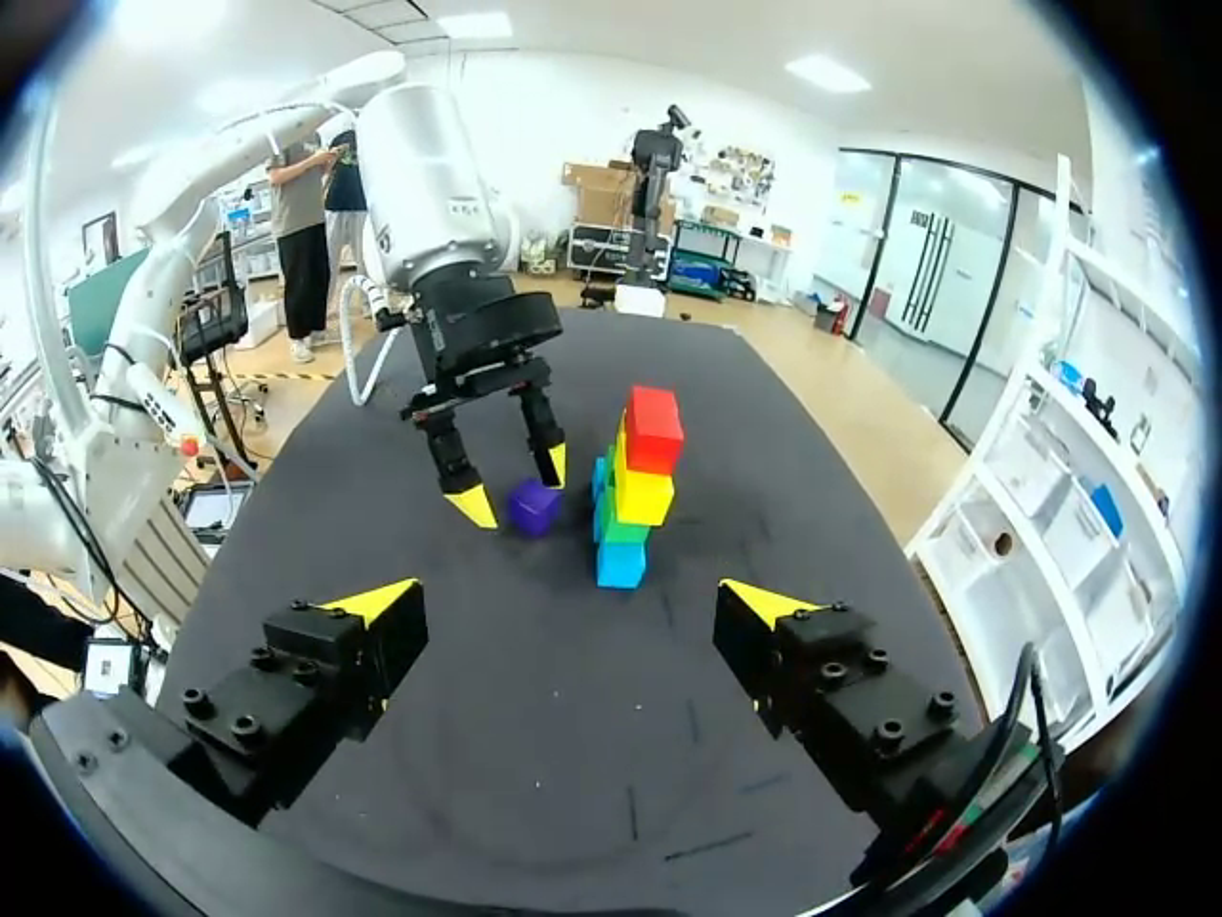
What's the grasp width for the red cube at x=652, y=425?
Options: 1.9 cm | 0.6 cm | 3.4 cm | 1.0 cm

3.4 cm

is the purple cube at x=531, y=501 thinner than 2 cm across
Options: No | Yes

No

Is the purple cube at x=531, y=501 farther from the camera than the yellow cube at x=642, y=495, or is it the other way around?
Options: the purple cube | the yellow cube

the purple cube

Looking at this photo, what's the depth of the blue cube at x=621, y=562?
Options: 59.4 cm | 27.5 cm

27.5 cm

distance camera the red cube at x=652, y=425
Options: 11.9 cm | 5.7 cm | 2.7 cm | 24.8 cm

24.8 cm

